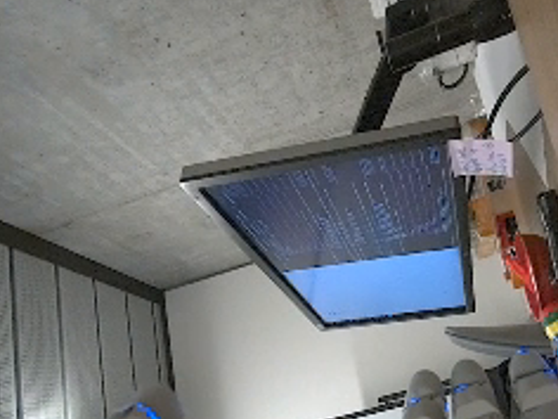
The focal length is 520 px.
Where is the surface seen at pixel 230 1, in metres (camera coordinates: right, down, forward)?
(-0.092, -0.412, 1.312)

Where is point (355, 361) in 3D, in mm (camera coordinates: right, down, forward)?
(337, 606, 2197)

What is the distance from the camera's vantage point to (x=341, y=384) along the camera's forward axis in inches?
85.98

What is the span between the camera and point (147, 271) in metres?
2.484

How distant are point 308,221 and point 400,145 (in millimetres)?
208

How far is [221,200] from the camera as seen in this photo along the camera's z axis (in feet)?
2.525

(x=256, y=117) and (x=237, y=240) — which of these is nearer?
(x=237, y=240)

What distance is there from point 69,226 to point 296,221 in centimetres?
147.1

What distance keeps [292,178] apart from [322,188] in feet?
0.147

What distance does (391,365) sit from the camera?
2126mm

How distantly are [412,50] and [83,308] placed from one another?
1860 millimetres

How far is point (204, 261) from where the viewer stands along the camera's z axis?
2.481m

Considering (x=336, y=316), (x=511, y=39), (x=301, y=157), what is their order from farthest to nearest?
(x=336, y=316) → (x=511, y=39) → (x=301, y=157)

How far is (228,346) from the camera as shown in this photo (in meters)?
2.477

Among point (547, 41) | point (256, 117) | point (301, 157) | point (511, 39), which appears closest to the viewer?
point (547, 41)

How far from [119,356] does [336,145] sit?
1.889 m

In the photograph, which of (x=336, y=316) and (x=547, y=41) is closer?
(x=547, y=41)

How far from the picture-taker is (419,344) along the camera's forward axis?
2112mm

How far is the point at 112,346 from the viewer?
7.405ft

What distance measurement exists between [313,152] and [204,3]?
0.745m

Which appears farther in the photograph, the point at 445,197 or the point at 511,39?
the point at 511,39

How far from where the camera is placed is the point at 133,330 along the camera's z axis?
95.27 inches

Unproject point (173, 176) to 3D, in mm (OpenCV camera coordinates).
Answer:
(-331, -83, 1871)
